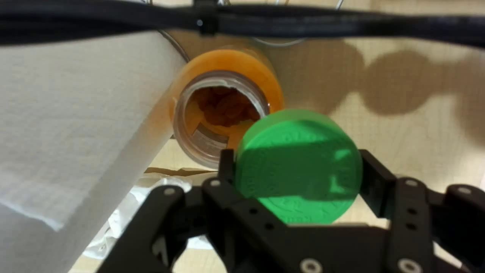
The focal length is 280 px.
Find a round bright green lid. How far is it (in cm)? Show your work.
Position in the image: (298, 160)
Edge pixels: (248, 131), (353, 201)
Span in pixels = √((353 − 248)² + (201 − 131)²) = 126 px
Actual span ≈ 6.8 cm
Distance = focal length × actual span ÷ span in pixels = 280 × 6.8 ÷ 126 = 15.1 cm
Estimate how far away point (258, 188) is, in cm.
15.0
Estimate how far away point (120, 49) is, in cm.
22.4
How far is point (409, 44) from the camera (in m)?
0.324
